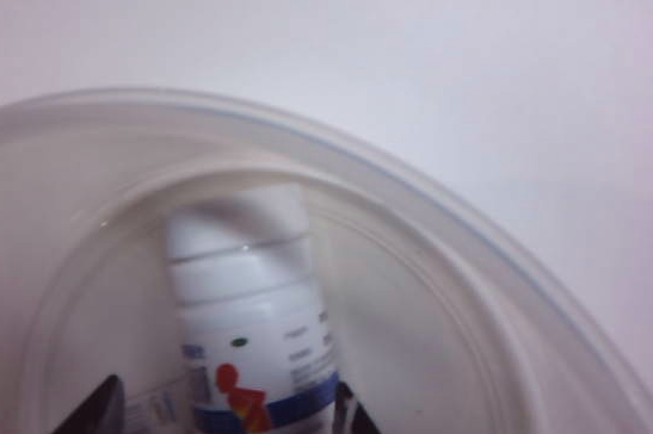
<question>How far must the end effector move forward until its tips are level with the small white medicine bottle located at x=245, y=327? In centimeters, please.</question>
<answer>0.9cm forward.</answer>
